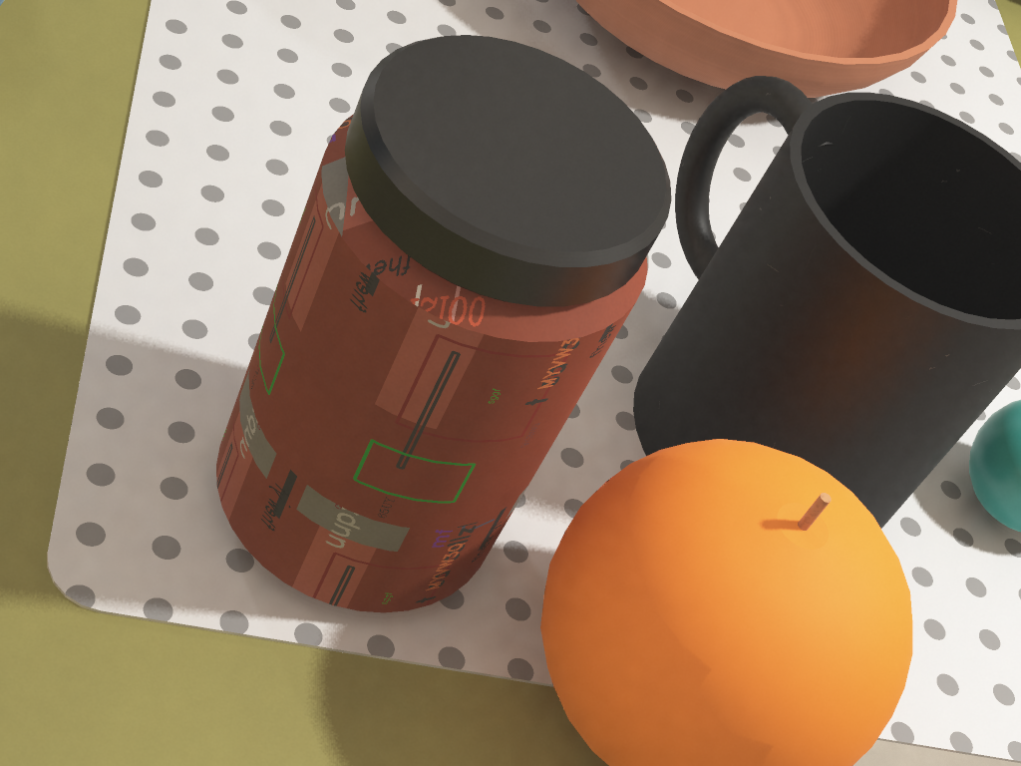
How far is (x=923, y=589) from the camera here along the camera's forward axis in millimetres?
460

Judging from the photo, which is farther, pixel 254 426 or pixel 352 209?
pixel 254 426

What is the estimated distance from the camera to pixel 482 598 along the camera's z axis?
0.405 metres

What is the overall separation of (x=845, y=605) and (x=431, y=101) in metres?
0.133

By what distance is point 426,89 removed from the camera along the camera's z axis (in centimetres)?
32.4

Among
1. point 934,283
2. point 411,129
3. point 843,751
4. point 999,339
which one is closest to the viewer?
point 411,129

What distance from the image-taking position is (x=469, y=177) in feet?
1.021

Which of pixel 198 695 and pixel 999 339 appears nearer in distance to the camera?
pixel 198 695

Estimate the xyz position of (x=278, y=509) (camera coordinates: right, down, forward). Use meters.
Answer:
(-0.051, 0.028, 0.368)

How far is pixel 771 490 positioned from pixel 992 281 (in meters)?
0.127

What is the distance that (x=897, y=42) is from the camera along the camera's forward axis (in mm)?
596

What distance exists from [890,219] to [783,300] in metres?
0.075

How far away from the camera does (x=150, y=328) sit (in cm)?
42.4

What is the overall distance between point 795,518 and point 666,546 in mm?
29

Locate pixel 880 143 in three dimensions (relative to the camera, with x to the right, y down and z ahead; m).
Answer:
(0.098, -0.064, 0.441)

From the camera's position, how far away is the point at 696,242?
1.573ft

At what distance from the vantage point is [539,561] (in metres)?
0.419
